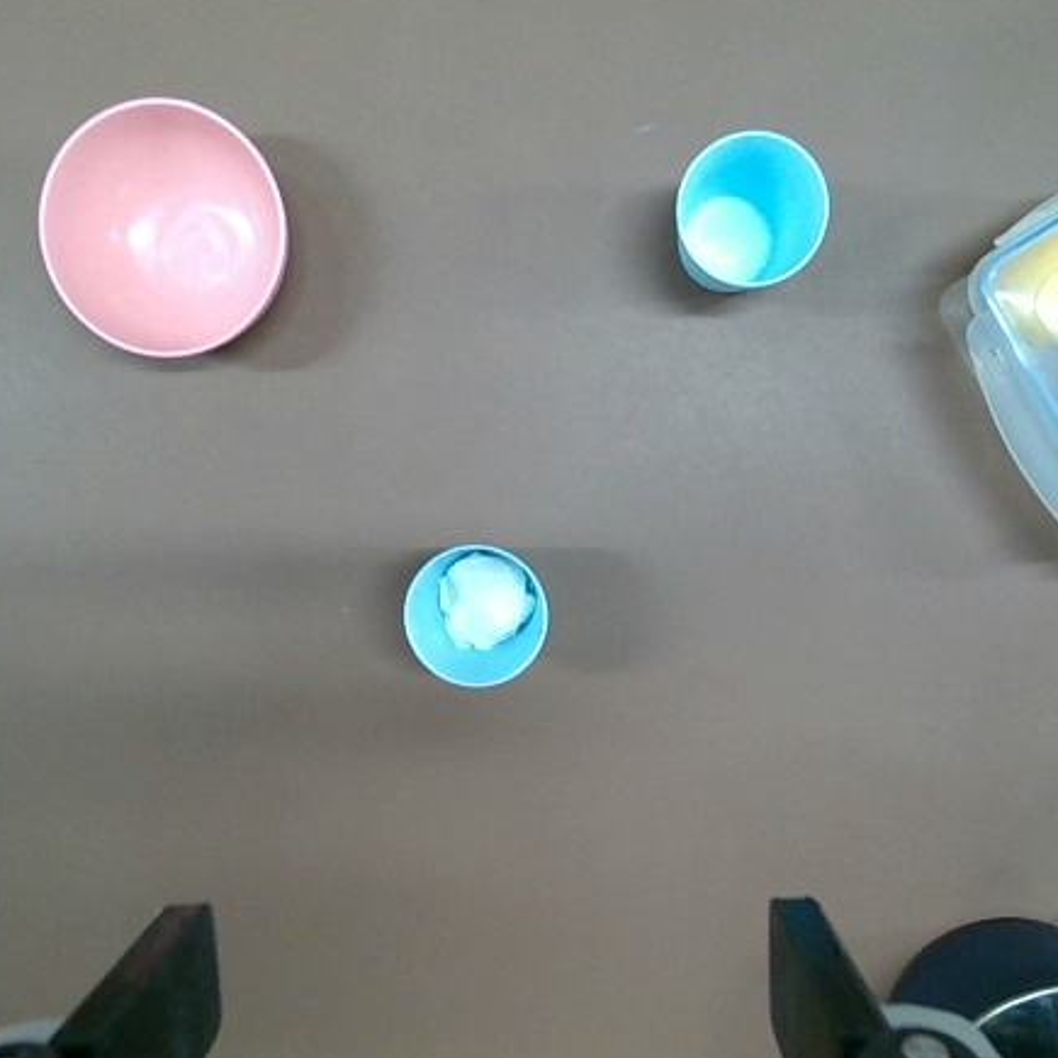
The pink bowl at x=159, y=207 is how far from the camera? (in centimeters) About 53.5 cm
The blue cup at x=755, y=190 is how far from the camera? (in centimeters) About 52.8 cm
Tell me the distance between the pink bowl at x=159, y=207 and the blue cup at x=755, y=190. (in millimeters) About 339 mm
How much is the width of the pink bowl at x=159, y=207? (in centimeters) About 13.0 cm
